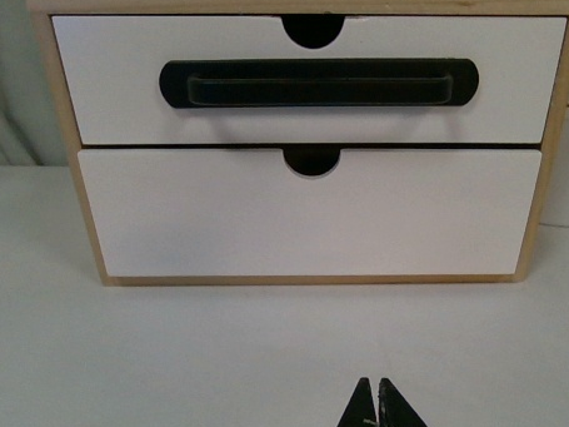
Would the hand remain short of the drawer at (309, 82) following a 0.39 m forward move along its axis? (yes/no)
no

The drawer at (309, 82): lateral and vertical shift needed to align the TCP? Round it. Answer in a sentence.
Aiming the tool tip at the drawer at (309, 82) without moving forward requires 0.02 m to the left and 0.02 m up.

